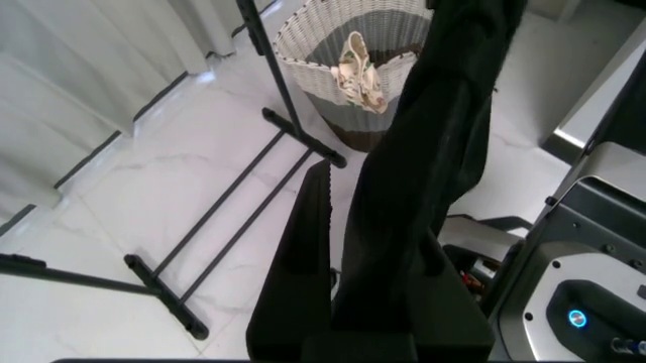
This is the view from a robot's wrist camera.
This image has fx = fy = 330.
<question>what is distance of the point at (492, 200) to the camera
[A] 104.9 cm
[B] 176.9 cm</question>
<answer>[A]</answer>
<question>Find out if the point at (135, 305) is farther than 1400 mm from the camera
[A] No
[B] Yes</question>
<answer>[A]</answer>
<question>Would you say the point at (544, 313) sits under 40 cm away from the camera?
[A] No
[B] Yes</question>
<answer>[B]</answer>
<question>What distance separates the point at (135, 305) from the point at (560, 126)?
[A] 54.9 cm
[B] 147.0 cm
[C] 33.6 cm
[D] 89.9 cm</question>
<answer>[B]</answer>
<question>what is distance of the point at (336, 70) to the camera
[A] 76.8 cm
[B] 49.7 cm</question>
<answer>[A]</answer>
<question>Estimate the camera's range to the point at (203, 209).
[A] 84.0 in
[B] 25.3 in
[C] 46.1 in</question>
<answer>[C]</answer>
